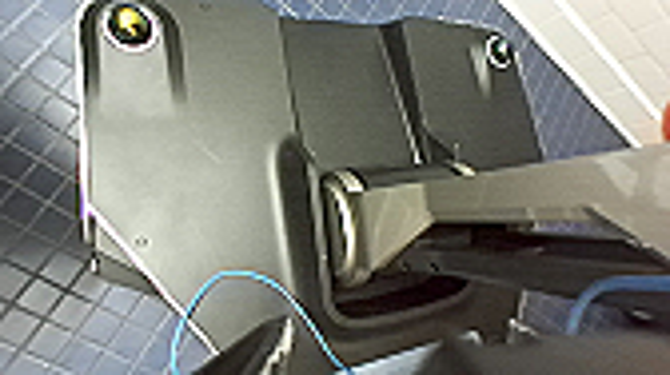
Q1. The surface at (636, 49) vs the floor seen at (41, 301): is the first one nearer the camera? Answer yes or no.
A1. No.

